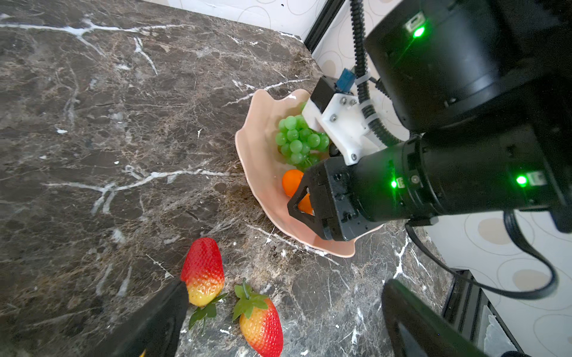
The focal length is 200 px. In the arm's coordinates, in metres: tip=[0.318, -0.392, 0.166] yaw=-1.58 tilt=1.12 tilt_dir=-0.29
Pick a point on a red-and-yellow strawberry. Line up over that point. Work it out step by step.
Red-and-yellow strawberry: at (261, 327)
Spot straight below the gripper: (217, 305)
Gap right in the image ~ 0.045 m
Gap up in the image ~ -0.017 m
Image right, in the arm's axes = (cos(yaw), sin(yaw)) = (cos(-1.58), sin(-1.58)) = (-0.009, -1.000)
Image up, in the arm's axes = (-sin(yaw), cos(yaw)) = (1.000, -0.009)
Move = gap right * image right + gap up * image up = 0.045 * (-0.009, -1.000) + (-0.017) * (1.000, -0.009) = (-0.017, -0.045) m
New position = tip + move = (0.318, -0.392) + (-0.017, -0.045) = (0.301, -0.437) m
Distance to move = sqrt((-0.017)**2 + (-0.045)**2) = 0.048 m
Lined up before the move (within 0.02 m)? 0.048 >= 0.02, so no
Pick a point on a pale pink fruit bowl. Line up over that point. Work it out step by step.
Pale pink fruit bowl: at (265, 167)
Spot straight below the gripper: (217, 305)
Gap right in the image ~ 0.045 m
Gap up in the image ~ 0.166 m
Image right, in the arm's axes = (cos(yaw), sin(yaw)) = (cos(-1.58), sin(-1.58)) = (-0.009, -1.000)
Image up, in the arm's axes = (-sin(yaw), cos(yaw)) = (1.000, -0.009)
Move = gap right * image right + gap up * image up = 0.045 * (-0.009, -1.000) + 0.166 * (1.000, -0.009) = (0.166, -0.046) m
New position = tip + move = (0.318, -0.392) + (0.166, -0.046) = (0.484, -0.438) m
Distance to move = sqrt(0.166**2 + (-0.046)**2) = 0.172 m
Lined up before the move (within 0.02 m)? 0.172 >= 0.02, so no
